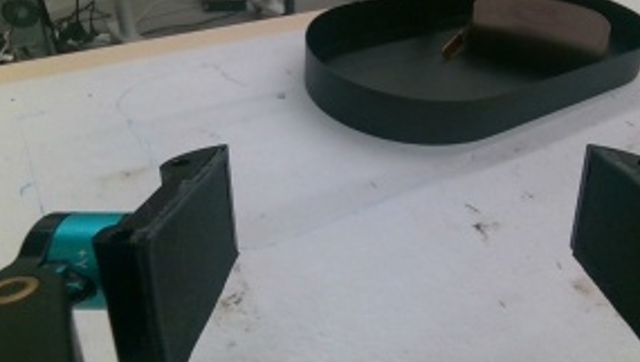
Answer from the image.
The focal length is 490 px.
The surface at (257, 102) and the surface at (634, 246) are 0.25 m apart.
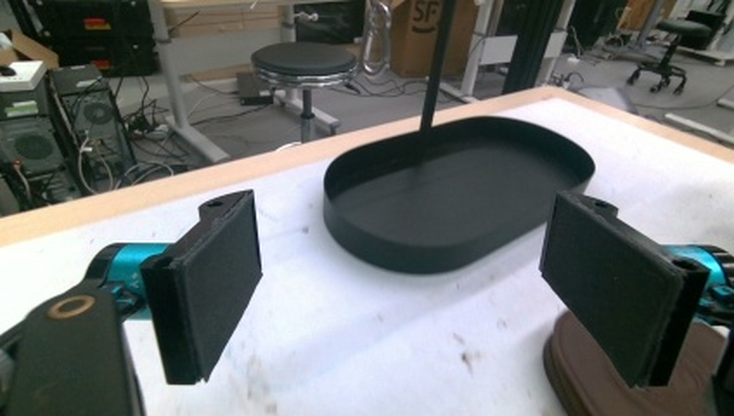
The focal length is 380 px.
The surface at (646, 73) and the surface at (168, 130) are 3.70 m apart.
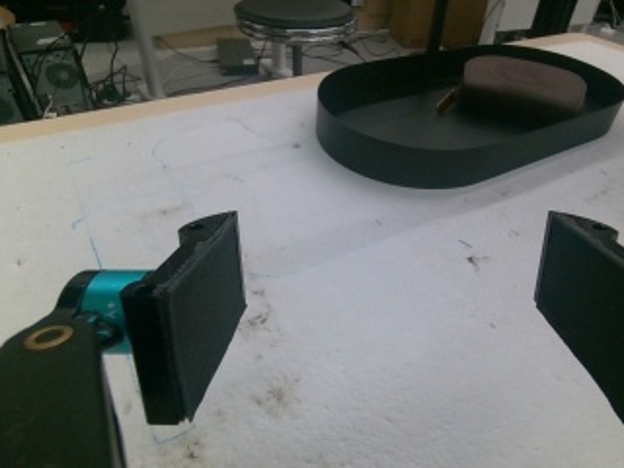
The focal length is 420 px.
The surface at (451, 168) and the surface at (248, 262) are 0.14 m apart.
